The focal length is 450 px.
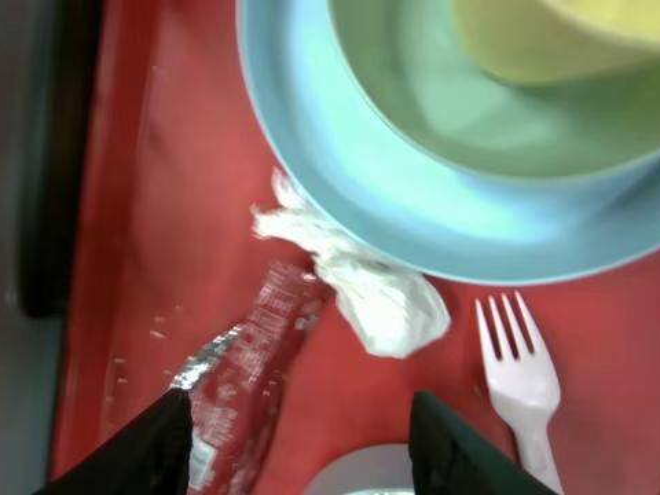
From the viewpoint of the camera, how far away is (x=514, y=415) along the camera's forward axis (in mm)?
185

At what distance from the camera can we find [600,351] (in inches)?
7.19

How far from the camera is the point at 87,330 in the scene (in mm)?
192

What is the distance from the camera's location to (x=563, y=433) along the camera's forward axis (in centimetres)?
18.9

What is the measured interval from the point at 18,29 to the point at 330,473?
207mm

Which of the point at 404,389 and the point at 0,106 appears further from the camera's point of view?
the point at 404,389

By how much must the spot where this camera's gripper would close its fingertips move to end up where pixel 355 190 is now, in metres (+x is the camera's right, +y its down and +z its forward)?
(0.016, -0.057, 0.080)

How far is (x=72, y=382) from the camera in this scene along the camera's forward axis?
0.194 meters

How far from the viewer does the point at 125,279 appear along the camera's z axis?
197 millimetres

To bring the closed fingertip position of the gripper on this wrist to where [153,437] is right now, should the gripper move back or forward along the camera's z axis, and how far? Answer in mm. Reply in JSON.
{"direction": "back", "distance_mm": 26}

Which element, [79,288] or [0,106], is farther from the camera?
[79,288]

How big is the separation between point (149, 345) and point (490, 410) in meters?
0.152

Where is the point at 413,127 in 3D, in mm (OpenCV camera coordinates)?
(30, -43, 163)

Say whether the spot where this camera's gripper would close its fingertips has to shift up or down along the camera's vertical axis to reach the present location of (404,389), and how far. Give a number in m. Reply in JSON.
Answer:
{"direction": "down", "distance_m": 0.026}

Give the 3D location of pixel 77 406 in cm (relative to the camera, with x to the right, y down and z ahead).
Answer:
(-11.7, 7.4, 19.8)

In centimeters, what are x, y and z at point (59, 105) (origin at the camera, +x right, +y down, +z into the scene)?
(-10.9, -5.7, 17.1)

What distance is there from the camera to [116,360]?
20.3cm

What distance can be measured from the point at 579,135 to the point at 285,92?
0.104 metres

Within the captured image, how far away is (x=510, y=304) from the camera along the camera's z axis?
18.3cm

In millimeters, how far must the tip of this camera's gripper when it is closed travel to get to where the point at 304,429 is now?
116

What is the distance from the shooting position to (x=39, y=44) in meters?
0.155

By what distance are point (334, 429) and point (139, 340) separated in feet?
0.321

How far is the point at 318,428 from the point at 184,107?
0.151 meters

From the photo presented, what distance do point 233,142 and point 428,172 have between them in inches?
3.17
